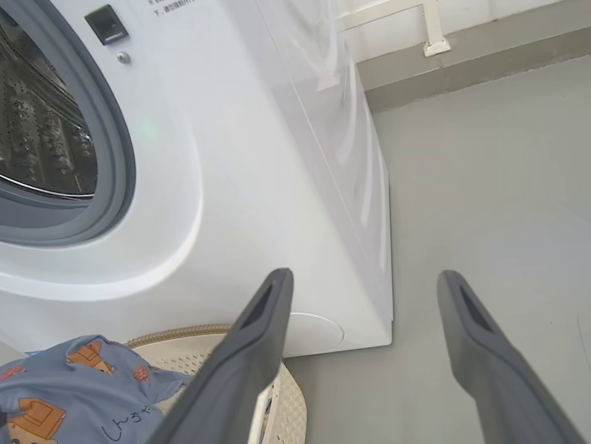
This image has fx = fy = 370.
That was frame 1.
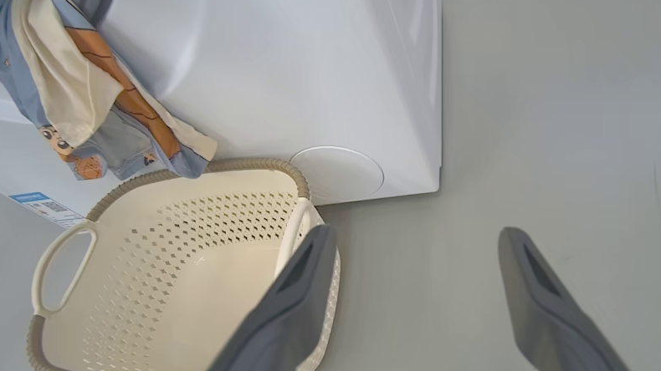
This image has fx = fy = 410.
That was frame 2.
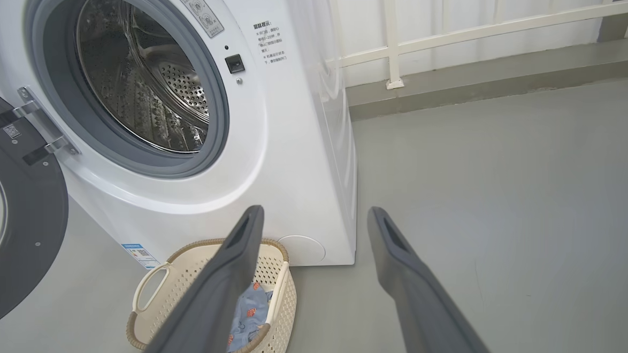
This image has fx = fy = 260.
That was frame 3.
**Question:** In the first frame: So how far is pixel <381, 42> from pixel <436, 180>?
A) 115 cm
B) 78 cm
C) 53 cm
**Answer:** C)

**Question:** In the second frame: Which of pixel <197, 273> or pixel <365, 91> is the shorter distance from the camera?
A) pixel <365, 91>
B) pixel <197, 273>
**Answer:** A)

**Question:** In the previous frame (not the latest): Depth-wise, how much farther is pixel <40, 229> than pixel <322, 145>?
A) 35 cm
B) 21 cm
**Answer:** A)

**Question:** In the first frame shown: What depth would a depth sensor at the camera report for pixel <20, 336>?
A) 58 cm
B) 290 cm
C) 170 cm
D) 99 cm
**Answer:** A)

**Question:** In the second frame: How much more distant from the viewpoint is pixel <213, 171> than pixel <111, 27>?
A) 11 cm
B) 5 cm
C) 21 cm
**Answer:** A)

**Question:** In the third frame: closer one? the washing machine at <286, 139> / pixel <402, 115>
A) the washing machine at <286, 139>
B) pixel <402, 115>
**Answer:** A)

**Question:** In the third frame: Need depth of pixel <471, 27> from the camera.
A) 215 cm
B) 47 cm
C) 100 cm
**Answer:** C)

